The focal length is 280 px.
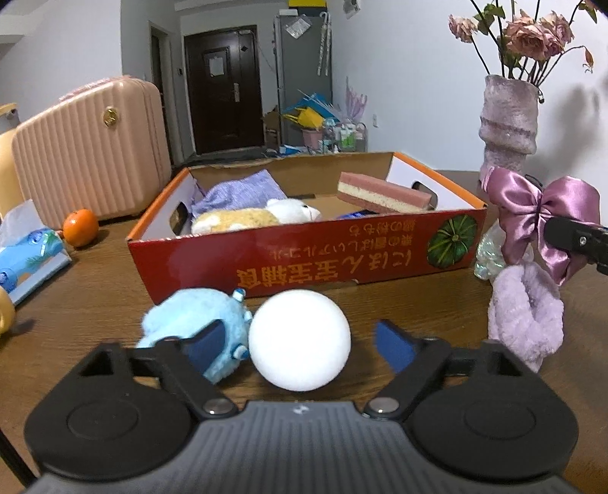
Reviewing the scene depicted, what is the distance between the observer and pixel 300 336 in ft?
0.475

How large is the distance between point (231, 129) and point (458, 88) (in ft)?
13.731

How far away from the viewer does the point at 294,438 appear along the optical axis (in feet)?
0.162

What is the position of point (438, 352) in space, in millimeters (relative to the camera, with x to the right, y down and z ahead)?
(47, 34, 85)

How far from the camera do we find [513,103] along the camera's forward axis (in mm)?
373

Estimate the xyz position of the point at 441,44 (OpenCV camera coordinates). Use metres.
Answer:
(0.572, -0.859, 0.826)

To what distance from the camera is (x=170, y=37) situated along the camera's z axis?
111.73 inches

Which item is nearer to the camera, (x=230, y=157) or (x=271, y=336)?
(x=271, y=336)

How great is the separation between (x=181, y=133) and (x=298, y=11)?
2486 mm

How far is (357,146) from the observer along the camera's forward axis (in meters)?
1.943

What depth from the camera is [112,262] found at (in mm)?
313

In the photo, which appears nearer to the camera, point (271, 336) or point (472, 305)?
point (271, 336)

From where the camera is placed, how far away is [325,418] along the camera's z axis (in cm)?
5.6

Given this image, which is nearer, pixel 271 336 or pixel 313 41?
pixel 271 336

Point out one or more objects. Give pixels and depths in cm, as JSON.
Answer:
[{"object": "table", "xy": [95, 274], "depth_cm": 29.1}, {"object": "white ball", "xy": [299, 339], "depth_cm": 14.4}]

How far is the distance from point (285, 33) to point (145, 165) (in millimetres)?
2774

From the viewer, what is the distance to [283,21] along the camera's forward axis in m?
2.148

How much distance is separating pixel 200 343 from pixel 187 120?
4796mm
